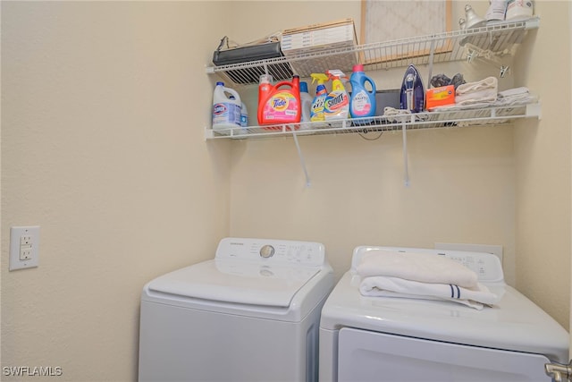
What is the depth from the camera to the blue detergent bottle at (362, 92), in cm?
154.1
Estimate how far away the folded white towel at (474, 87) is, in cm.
133.1
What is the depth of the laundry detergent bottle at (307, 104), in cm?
177.4
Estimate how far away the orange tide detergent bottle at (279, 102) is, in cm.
169.5
